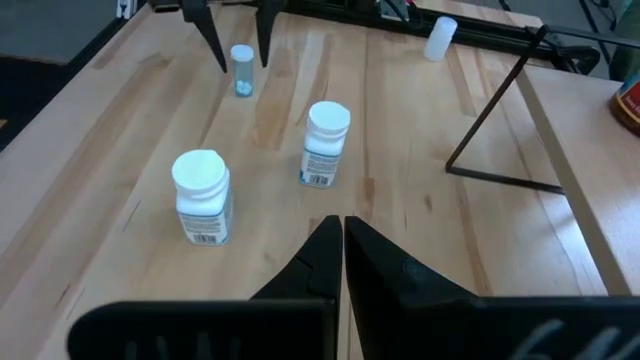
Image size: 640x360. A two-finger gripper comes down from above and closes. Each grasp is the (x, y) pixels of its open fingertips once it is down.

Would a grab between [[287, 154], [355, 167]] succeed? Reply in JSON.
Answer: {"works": false, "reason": "slips"}

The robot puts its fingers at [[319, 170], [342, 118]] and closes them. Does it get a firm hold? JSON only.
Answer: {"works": true}

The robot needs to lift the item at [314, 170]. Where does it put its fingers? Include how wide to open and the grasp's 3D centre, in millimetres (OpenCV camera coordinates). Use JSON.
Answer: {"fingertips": [[294, 134], [354, 145]], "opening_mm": 60, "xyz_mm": [7, -38, 324]}

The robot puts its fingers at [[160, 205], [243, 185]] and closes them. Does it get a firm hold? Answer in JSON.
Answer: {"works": true}

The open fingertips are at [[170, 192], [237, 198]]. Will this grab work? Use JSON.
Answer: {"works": true}

